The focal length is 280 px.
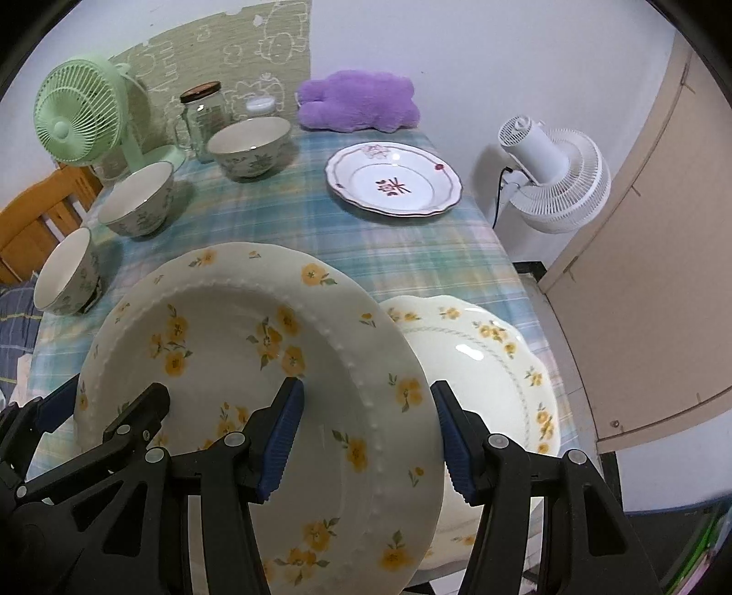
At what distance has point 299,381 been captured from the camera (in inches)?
4.54

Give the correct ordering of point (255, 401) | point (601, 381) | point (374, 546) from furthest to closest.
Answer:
point (601, 381) > point (255, 401) > point (374, 546)

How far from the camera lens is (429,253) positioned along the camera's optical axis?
309 mm

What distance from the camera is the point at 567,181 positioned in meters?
0.447

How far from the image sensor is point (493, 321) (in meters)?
0.218

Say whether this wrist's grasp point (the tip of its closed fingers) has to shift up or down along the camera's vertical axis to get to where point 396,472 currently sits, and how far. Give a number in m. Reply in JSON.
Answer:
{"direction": "down", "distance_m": 0.021}

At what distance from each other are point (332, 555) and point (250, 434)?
6.9 cm

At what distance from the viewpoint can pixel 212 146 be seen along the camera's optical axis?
1.020ft

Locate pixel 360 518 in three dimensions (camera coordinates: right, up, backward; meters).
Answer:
(-0.001, -0.081, -0.090)

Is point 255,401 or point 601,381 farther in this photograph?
point 601,381

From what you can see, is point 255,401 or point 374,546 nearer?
point 374,546

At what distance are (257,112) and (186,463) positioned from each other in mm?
533

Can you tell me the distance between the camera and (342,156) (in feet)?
1.152

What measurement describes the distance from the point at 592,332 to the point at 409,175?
1.120 m

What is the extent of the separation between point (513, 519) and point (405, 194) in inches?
14.57

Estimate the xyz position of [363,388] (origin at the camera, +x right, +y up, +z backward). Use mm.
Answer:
(0, -28, -104)

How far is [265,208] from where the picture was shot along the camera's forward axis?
0.333 m

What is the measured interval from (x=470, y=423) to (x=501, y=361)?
14.8 centimetres

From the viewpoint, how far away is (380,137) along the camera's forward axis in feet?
1.467

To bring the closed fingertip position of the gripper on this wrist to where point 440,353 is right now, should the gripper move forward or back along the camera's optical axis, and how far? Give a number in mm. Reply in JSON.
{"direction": "forward", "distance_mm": 89}

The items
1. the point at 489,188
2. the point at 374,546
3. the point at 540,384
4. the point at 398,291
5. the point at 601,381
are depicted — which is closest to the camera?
the point at 374,546

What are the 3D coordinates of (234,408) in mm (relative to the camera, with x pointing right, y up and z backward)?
(-67, -50, -130)

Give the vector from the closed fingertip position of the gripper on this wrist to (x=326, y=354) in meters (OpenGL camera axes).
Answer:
(-0.016, 0.019, 0.014)

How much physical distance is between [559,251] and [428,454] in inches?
54.74

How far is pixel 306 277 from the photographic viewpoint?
12.4cm

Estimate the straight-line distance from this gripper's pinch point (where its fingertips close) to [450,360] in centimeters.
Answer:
11.1
